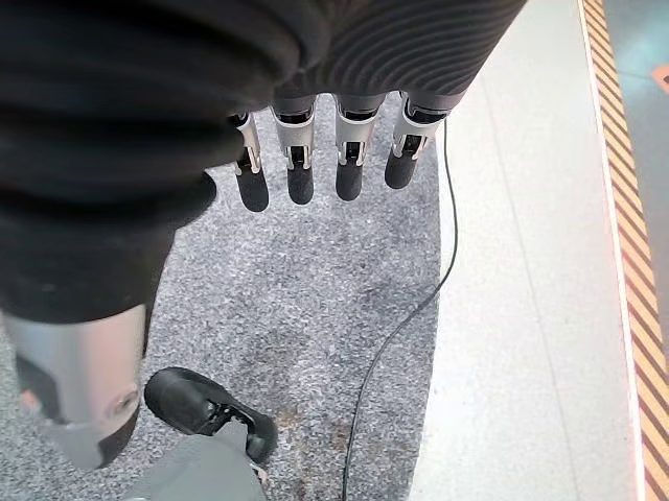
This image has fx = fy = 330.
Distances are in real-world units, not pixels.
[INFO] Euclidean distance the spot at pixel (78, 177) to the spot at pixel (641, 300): 95 cm
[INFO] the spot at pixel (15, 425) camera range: 44 cm
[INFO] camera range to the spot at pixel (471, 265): 65 cm
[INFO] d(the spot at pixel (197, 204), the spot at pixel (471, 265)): 67 cm
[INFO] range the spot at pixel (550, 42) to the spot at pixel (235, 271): 117 cm
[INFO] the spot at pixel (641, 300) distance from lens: 68 cm
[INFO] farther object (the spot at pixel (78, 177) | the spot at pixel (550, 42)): the spot at pixel (550, 42)
